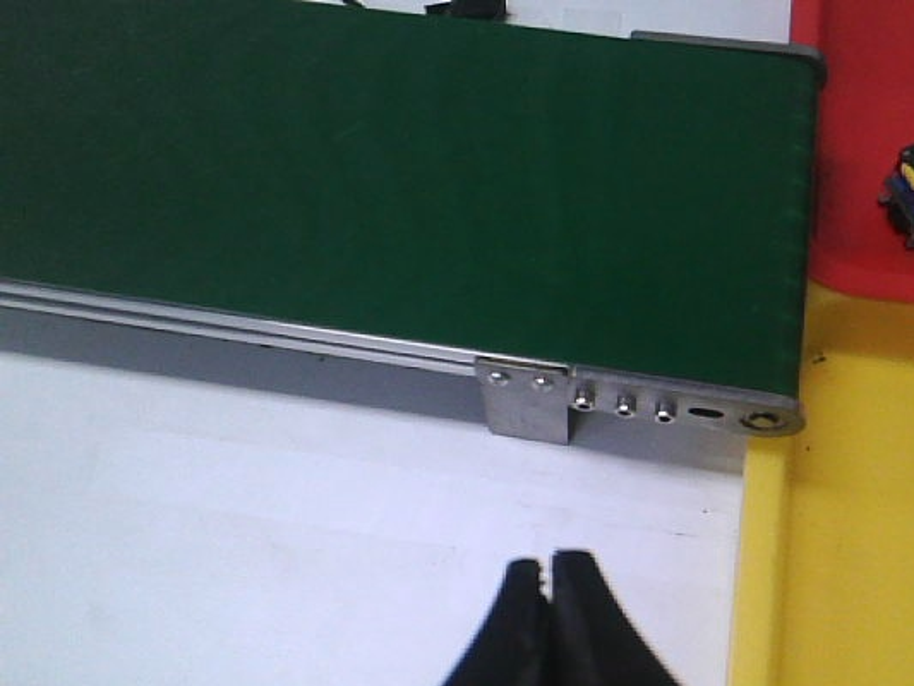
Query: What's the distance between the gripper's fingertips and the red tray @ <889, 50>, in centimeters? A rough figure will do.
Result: Approximately 40 centimeters.
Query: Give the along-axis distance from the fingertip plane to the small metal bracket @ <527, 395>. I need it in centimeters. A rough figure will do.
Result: About 19 centimeters.
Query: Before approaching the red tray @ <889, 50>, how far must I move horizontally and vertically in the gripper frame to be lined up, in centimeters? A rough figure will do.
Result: You'd move 17 centimeters to the right and 8 centimeters up.
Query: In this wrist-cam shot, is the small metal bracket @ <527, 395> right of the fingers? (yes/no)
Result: no
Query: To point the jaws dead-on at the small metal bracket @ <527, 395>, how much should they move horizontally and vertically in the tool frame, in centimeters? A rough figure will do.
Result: Left by 1 centimeter, then down by 4 centimeters.
